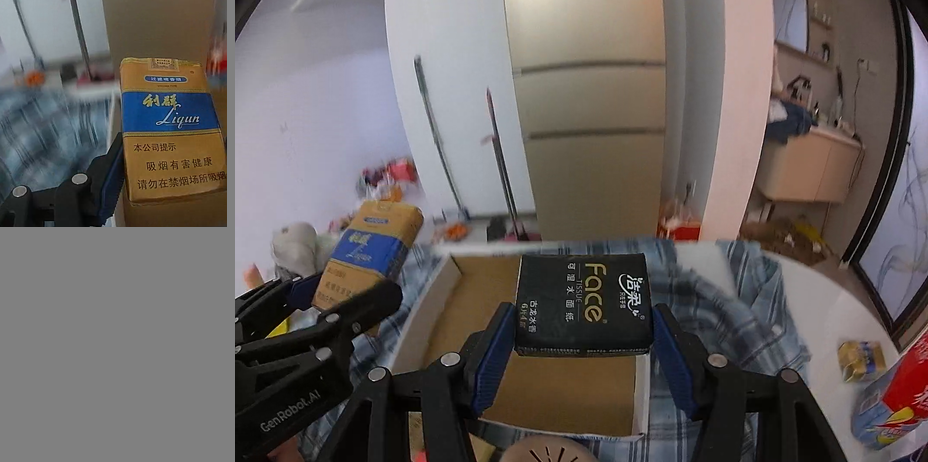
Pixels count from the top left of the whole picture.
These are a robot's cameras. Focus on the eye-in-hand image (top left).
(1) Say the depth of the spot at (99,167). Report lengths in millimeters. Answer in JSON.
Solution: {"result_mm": 94}
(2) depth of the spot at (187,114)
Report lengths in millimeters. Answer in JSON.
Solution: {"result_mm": 109}
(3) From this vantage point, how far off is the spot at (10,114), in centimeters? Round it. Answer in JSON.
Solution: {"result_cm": 32}
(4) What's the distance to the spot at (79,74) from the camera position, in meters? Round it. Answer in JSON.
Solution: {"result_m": 1.62}
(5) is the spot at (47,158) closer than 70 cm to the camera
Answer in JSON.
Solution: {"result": true}
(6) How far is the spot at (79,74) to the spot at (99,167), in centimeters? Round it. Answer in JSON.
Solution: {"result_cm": 158}
